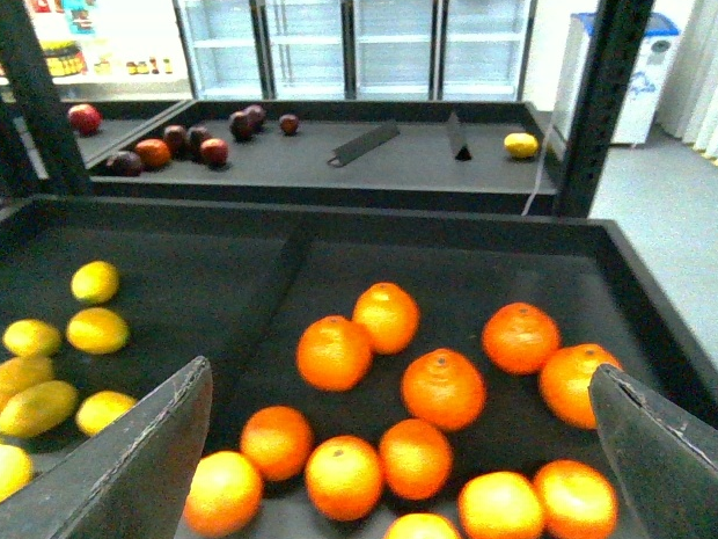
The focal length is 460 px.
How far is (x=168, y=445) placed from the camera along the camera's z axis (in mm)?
80

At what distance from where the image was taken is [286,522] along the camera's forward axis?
1.524 feet

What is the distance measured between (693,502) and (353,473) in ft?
1.351

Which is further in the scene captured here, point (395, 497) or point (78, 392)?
point (78, 392)

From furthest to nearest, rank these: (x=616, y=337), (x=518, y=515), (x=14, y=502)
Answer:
(x=616, y=337) → (x=518, y=515) → (x=14, y=502)

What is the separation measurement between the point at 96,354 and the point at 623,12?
3.059 feet

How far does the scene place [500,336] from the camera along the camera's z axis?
0.604 m

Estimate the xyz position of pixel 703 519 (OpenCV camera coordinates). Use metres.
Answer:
(0.053, 0.039, 0.070)

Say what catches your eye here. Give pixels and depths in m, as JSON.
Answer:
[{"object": "black post", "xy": [588, 94], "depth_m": 0.761}, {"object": "long yellow mango", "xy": [35, 408], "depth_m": 0.543}, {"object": "tangerines", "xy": [445, 386], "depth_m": 0.519}]

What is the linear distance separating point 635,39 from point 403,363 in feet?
1.979

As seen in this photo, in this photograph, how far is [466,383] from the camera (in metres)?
0.521

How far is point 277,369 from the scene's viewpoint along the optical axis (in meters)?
0.673

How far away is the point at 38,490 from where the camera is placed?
0.063m

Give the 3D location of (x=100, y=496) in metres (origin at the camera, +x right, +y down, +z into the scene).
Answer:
(-0.036, 0.032, 0.064)

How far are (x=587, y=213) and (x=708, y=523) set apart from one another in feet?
3.068

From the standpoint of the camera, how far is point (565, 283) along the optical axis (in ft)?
2.678

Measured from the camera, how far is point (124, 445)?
71 mm

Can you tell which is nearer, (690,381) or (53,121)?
(690,381)
